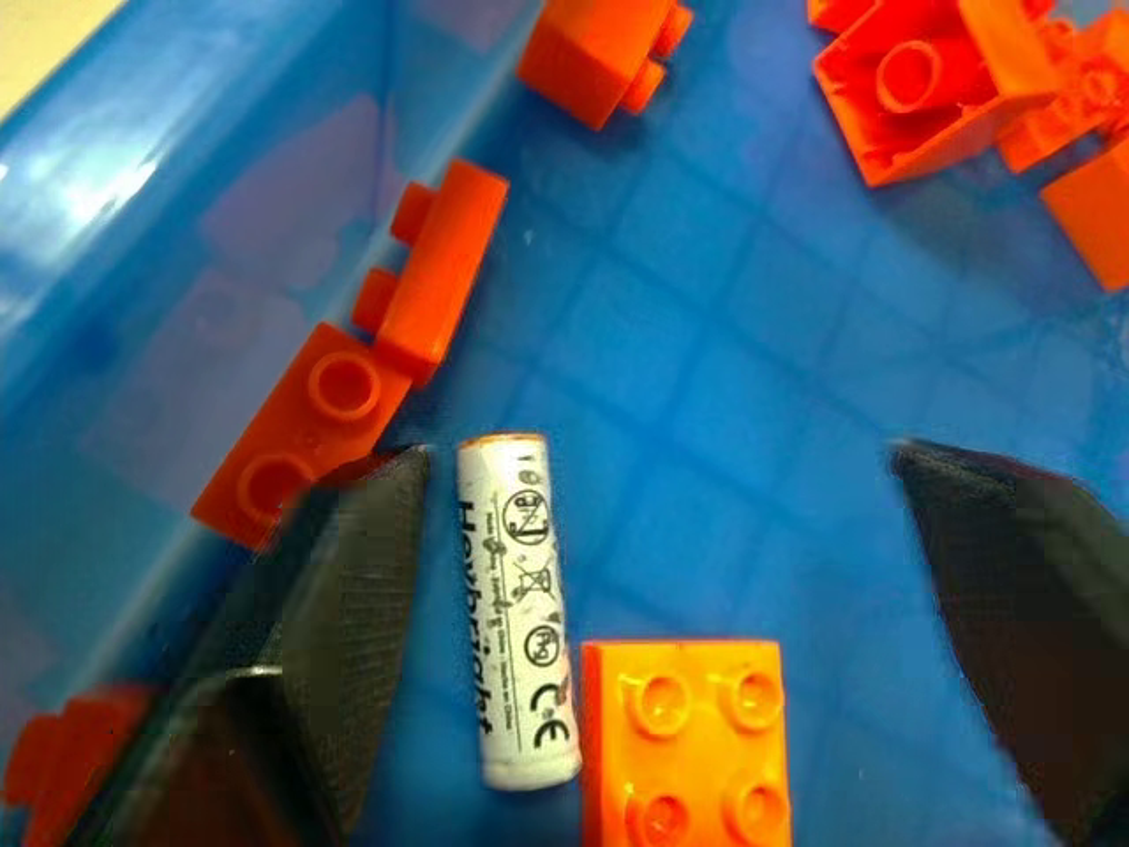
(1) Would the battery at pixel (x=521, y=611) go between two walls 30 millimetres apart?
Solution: Yes
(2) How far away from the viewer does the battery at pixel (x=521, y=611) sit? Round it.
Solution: 0.10 metres
